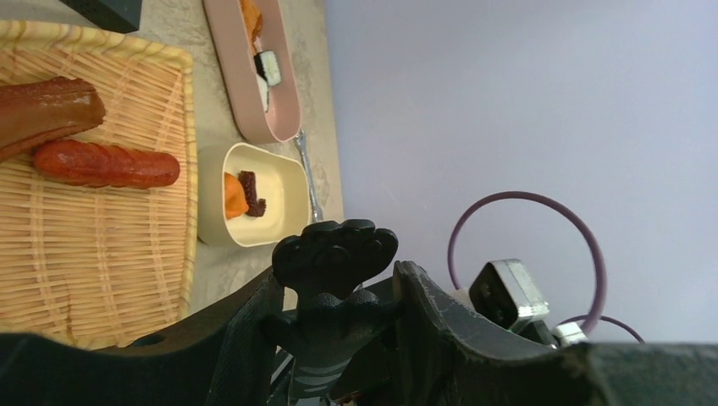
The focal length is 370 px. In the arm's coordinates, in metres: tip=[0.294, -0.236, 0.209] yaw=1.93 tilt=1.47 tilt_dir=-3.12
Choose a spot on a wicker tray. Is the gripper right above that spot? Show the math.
Wicker tray: pixel (98, 245)
Spot straight below the gripper: (29, 284)
Error right in the picture ≈ 0.038 m
Error up in the picture ≈ 0.033 m
Picture right, in the arm's axes = (cos(yaw), sin(yaw)) = (cos(1.93), sin(1.93)) = (-0.352, 0.936)
Picture up, in the arm's axes = (-sin(yaw), cos(yaw)) = (-0.936, -0.352)
Move = error right × picture right + error up × picture up = 0.038 × (-0.352, 0.936) + 0.033 × (-0.936, -0.352) = (-0.044, 0.024) m
New position = tip + move = (0.294, -0.236) + (-0.044, 0.024) = (0.250, -0.212) m
Length of the move = √((-0.044)² + 0.024²) = 0.050 m
Lined up (within 0.02 m)? 0.050 ≥ 0.02, so no
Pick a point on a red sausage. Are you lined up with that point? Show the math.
Red sausage: pixel (80, 164)
Spot straight below the gripper: (29, 284)
Error right in the picture ≈ -0.008 m, ignoring height (the point only appears right of the landing spot because of the viewpoint)
Error up in the picture ≈ 0.067 m
Picture right, in the arm's axes = (cos(yaw), sin(yaw)) = (cos(1.93), sin(1.93)) = (-0.352, 0.936)
Picture up, in the arm's axes = (-sin(yaw), cos(yaw)) = (-0.936, -0.352)
Move = error right × picture right + error up × picture up = -0.008 × (-0.352, 0.936) + 0.067 × (-0.936, -0.352) = (-0.060, -0.031) m
New position = tip + move = (0.294, -0.236) + (-0.060, -0.031) = (0.234, -0.267) m
Length of the move = √((-0.060)² + (-0.031)²) = 0.068 m
Lined up (within 0.02 m)? 0.068 ≥ 0.02, so no
